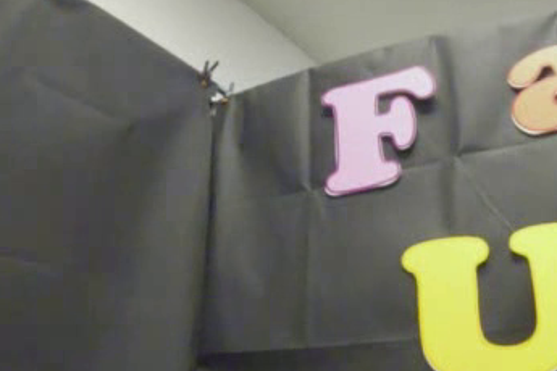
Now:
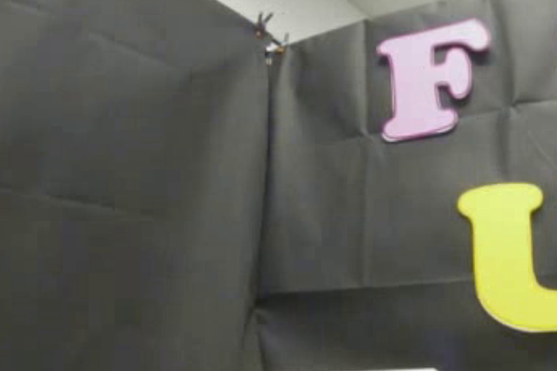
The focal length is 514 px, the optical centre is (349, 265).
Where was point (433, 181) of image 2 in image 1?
[377, 236]
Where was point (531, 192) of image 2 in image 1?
[477, 246]
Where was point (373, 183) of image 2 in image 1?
[316, 239]
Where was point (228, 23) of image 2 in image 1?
[173, 71]
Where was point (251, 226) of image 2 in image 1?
[192, 281]
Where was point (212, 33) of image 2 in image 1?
[156, 81]
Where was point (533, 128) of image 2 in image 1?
[479, 178]
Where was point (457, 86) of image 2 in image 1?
[401, 136]
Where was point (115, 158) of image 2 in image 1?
[52, 211]
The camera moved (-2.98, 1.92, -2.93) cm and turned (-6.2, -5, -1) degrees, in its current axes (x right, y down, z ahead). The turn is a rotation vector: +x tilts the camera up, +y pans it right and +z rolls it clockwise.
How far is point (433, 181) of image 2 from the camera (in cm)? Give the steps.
Same point in image 1: (377, 236)
Lens distortion: too large to triangulate
Estimated depth ≈ 114.1 cm
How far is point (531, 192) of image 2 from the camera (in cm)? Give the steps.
Same point in image 1: (477, 246)
Lens distortion: too large to triangulate
Estimated depth ≈ 100.8 cm
